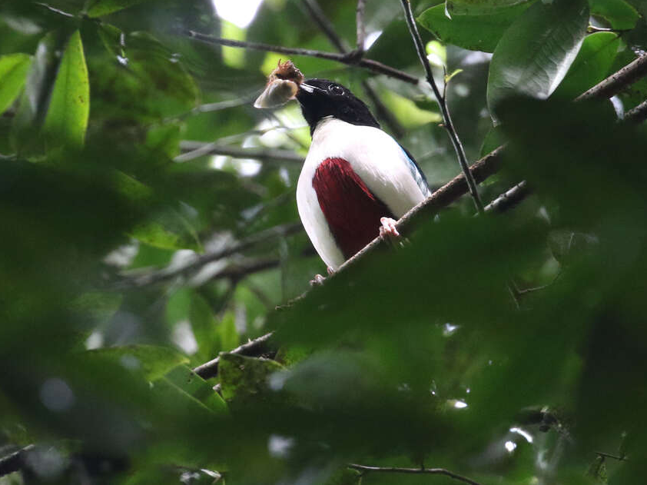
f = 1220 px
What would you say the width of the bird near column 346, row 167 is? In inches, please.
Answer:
3.9
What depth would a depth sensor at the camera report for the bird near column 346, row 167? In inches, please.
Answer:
41.5
